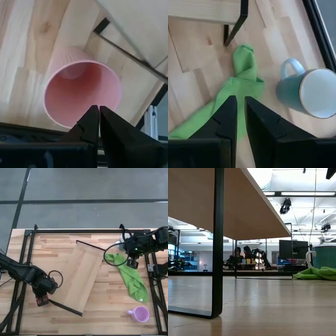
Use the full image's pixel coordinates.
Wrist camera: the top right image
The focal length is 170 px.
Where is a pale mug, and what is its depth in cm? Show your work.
Pixel: (312, 91)
Endpoints: (303, 113), (317, 69)
Apparent span = √((317 − 303)² + (113 − 69)²) = 46 px
Actual span ≈ 8.6 cm
Depth = focal length × actual span ÷ apparent span = 170 × 8.6 ÷ 46 = 31.8 cm
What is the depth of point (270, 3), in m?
0.439
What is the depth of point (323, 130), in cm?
43.3
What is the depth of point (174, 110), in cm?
37.8
